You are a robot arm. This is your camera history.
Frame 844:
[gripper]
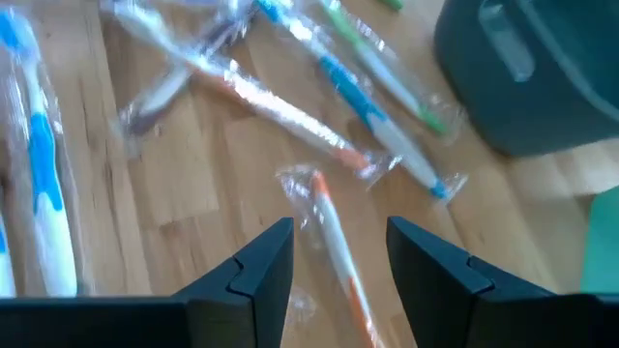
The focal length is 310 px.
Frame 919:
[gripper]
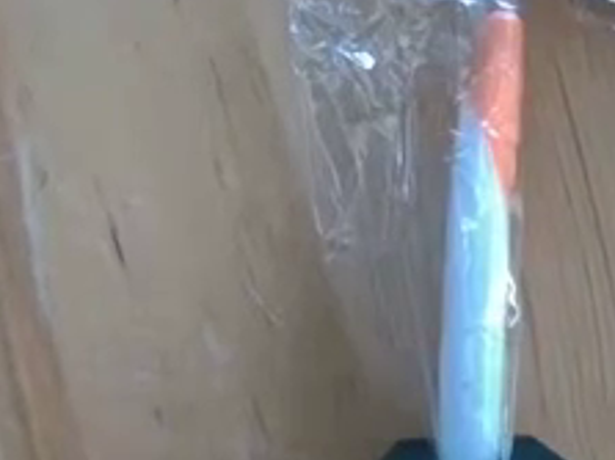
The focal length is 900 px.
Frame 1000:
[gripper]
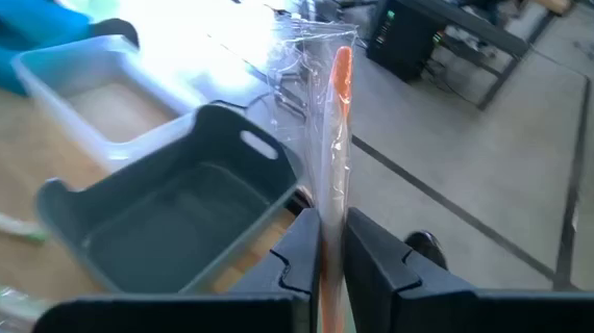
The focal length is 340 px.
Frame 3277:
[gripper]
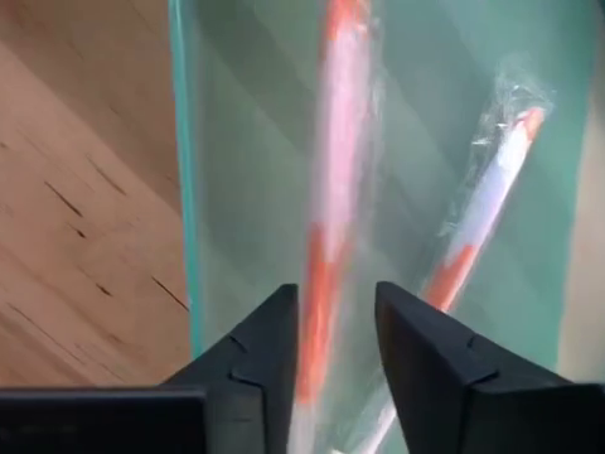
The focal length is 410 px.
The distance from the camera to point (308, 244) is 14.7 cm.
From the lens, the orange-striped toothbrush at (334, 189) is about 14.4 cm away.
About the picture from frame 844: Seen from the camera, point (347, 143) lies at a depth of 19.5 cm.
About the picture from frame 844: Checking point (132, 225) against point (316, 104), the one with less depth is point (132, 225).
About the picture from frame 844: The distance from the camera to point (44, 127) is 17.3 cm.
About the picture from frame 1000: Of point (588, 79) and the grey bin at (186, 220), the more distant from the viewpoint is point (588, 79).
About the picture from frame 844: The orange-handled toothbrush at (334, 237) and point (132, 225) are 11.0 cm apart.
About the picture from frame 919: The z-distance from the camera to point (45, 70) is 11.2 cm.
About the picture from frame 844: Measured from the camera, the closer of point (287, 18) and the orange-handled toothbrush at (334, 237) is the orange-handled toothbrush at (334, 237).
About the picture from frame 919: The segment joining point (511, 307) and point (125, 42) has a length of 5.6 cm.
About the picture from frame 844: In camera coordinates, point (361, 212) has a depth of 18.7 cm.
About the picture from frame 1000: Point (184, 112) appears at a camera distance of 43.7 cm.
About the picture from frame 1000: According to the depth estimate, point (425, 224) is 164.6 cm from the camera.
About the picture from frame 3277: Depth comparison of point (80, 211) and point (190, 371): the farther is point (80, 211).
